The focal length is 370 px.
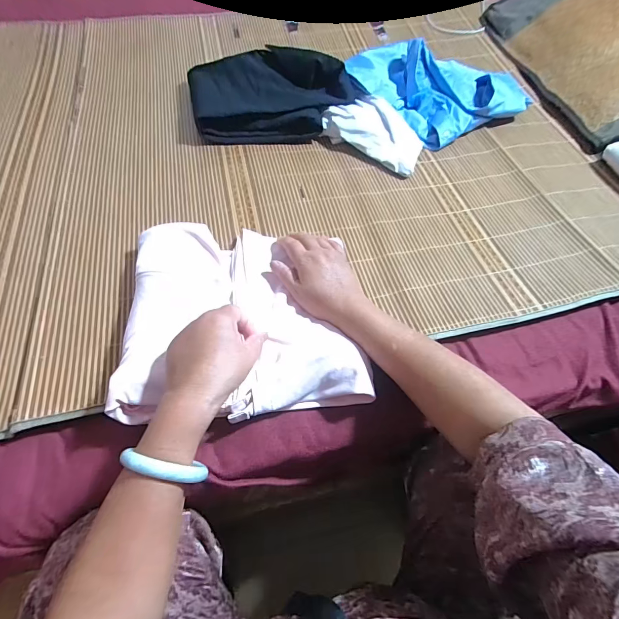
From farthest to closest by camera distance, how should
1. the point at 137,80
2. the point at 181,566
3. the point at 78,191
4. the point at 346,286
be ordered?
the point at 137,80 → the point at 78,191 → the point at 346,286 → the point at 181,566

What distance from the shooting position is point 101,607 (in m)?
0.268

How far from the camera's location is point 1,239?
53.6 cm

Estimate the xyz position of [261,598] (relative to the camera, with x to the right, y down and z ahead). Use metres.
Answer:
(-0.089, 0.540, 0.687)

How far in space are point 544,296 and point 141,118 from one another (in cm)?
78.4

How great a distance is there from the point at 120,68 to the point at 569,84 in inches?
39.01

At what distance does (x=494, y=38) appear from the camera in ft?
3.145

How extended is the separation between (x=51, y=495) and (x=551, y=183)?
876 mm

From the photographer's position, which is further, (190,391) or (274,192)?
(274,192)

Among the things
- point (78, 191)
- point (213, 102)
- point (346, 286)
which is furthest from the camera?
point (213, 102)

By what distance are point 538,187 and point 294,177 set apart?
43.7 centimetres

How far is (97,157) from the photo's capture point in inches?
25.81

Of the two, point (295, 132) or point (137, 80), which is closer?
point (295, 132)

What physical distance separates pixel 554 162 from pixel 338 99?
443mm

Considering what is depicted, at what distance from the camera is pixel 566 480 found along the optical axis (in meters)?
0.261

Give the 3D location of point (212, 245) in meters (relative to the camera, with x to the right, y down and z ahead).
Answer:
(-0.135, -0.089, 0.514)

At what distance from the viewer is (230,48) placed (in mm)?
916

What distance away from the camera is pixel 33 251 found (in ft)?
1.733

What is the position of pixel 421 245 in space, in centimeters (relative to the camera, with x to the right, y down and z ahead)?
(18.0, -10.3, 58.9)

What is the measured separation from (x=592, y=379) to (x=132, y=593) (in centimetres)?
55.1

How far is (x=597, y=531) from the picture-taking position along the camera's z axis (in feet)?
0.716

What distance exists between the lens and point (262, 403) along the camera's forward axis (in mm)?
408
